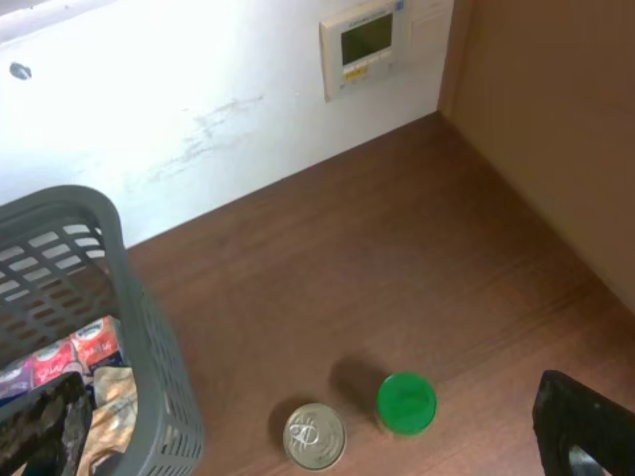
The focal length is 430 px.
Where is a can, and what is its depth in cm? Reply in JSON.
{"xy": [312, 436], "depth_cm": 51.4}
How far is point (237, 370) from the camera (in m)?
0.594
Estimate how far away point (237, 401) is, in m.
0.573
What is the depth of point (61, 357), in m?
0.539
